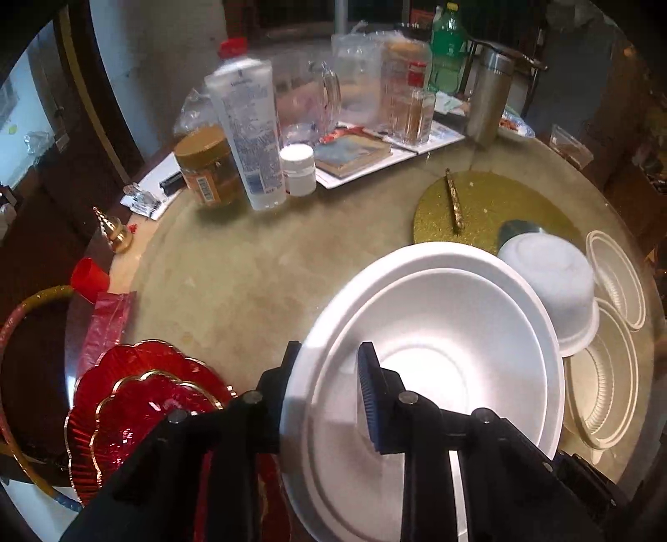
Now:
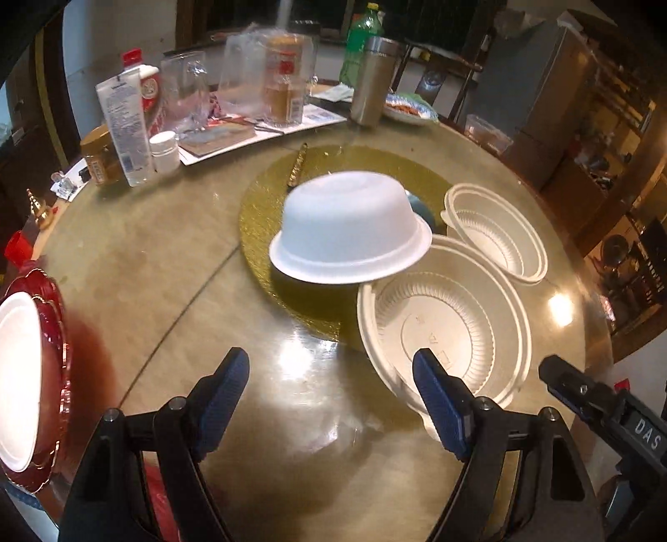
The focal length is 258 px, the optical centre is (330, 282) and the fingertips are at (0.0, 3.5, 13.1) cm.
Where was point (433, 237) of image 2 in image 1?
[596, 300]
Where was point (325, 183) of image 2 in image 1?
[532, 252]
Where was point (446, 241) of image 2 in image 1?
[602, 303]
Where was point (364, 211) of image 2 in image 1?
[580, 296]
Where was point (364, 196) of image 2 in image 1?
[580, 280]
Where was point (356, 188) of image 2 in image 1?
[567, 267]
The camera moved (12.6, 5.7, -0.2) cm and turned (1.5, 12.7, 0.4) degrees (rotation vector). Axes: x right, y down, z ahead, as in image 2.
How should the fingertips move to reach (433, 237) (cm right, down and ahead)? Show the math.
Match in image 1: (596, 300)
Lens distortion: too large to triangulate
Depth ≈ 20.0 cm
Right of the camera ≈ 8.5 cm
Down from the camera ≈ -3.8 cm
Offset = (right, down, depth) - fingertips = (8.5, -3.8, 20.0) - (0.0, 3.5, 13.1) = (8.5, -7.3, 6.9) cm
Between the fingers? no
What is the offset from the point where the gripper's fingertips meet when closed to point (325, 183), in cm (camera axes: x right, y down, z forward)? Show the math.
Match in image 1: (532, 252)
Lens distortion: too large to triangulate
Depth ≈ 18.4 cm
Right of the camera ≈ -0.4 cm
Down from the camera ≈ -7.5 cm
Offset = (right, down, depth) - fingertips = (-0.4, -7.5, 18.4) - (0.0, 3.5, 13.1) = (-0.4, -11.0, 5.3) cm
Between the fingers? no
